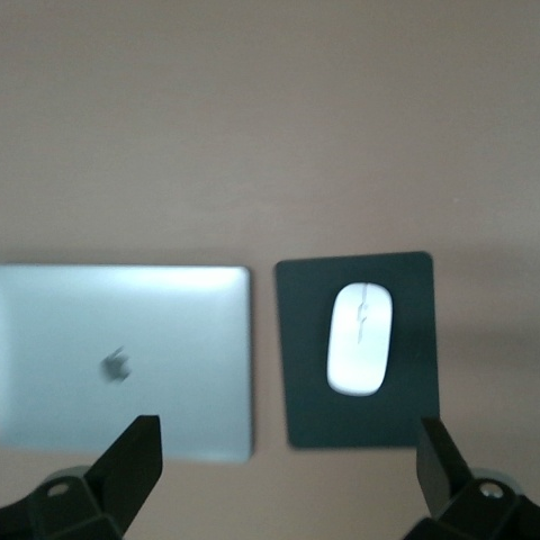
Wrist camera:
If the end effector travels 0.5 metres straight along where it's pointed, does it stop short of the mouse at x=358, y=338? No.
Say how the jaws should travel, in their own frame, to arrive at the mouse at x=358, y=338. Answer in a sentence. It's 0.052 metres to the right, 0.025 metres down and 0.270 metres forward.
